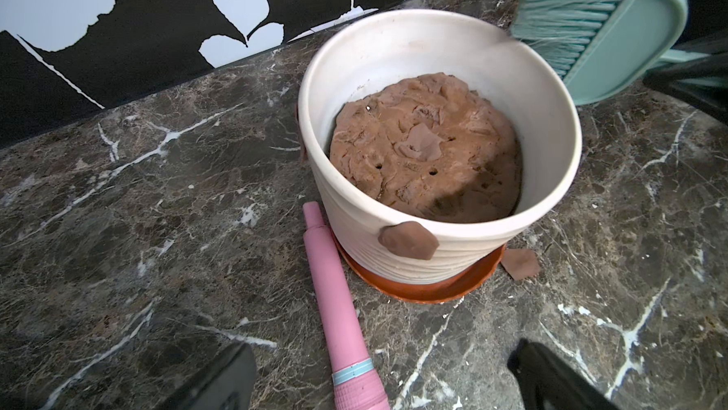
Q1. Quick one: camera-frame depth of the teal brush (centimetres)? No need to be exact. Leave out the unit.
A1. 20

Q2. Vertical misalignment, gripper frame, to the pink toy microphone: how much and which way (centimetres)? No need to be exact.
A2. down by 15

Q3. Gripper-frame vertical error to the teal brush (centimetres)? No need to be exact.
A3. up by 10

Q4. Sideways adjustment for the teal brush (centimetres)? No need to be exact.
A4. right by 16

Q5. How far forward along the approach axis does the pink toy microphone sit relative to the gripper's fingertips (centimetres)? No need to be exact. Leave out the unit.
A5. 7

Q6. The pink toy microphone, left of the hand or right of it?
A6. left

